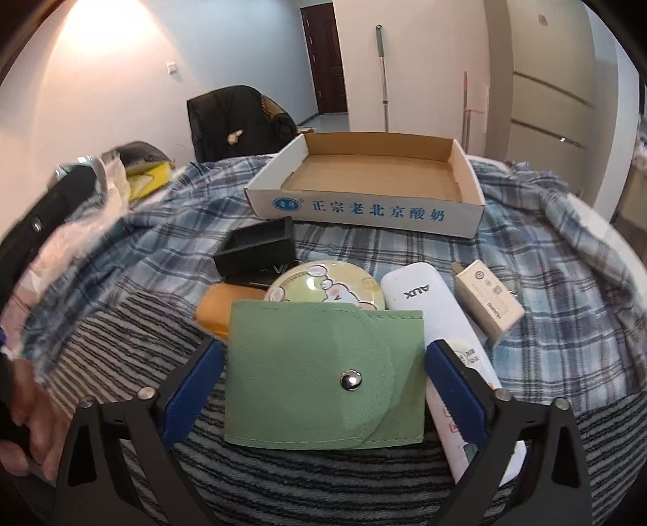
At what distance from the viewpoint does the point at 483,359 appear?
105mm

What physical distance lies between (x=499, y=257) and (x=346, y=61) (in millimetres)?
1639

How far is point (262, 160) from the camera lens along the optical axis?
385 millimetres

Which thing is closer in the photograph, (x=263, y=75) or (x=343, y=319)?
(x=343, y=319)

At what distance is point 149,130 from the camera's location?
49.31 inches

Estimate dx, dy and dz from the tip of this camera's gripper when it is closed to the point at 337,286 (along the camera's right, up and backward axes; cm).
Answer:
(0.7, 2.8, -0.9)

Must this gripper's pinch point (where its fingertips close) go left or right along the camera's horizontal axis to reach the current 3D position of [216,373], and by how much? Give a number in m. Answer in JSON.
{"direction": "left", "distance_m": 0.048}

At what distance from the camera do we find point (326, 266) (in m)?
0.150

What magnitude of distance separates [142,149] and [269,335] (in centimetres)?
64.8

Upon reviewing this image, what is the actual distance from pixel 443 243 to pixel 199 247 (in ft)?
0.869

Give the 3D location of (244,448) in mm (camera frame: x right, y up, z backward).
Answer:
(-37, -84, -91)

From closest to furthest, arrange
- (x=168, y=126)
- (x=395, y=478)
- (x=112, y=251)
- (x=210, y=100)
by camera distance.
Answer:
1. (x=395, y=478)
2. (x=112, y=251)
3. (x=210, y=100)
4. (x=168, y=126)

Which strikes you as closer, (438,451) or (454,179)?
(438,451)

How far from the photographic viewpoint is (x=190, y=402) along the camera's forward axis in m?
0.070

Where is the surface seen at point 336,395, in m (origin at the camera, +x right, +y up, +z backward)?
(0.006, -0.055, -0.099)

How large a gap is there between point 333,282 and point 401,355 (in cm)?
5.6

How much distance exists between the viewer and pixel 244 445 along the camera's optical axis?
0.294 ft

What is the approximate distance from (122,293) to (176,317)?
0.119 m

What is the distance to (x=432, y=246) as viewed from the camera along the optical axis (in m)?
0.218

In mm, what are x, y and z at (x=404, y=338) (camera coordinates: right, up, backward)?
(40, -33, -112)

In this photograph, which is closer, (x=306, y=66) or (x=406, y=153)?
(x=406, y=153)

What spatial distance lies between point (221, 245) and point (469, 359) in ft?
0.683

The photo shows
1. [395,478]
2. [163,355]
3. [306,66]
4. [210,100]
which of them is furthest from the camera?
[306,66]

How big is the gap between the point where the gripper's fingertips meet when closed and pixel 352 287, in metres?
0.032

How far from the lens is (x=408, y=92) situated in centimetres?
119.2

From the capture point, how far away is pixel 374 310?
12.6cm

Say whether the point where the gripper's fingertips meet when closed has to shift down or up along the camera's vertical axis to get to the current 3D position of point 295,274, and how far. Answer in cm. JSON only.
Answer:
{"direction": "up", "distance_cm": 3.4}
